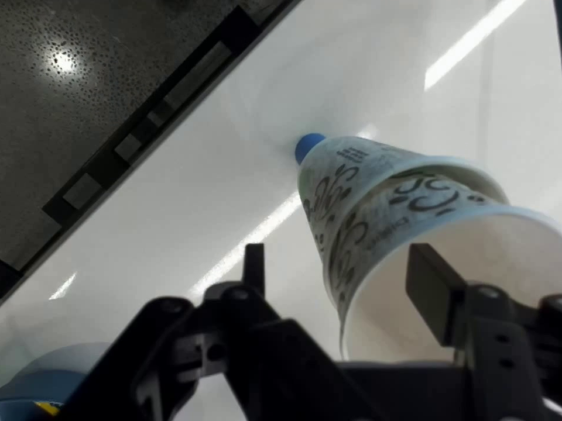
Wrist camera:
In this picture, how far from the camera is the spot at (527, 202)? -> roughly 38.9 centimeters
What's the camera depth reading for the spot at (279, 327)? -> roughly 10.0 centimeters
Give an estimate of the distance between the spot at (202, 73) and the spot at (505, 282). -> roughly 31.7 centimeters
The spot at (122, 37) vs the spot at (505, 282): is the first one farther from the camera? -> yes
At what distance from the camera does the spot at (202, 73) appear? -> roughly 39.9 centimeters
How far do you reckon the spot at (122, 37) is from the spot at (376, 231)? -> roughly 107.1 centimeters
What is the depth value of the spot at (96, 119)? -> roughly 109.5 centimeters
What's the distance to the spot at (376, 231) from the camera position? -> roughly 15.3 centimeters
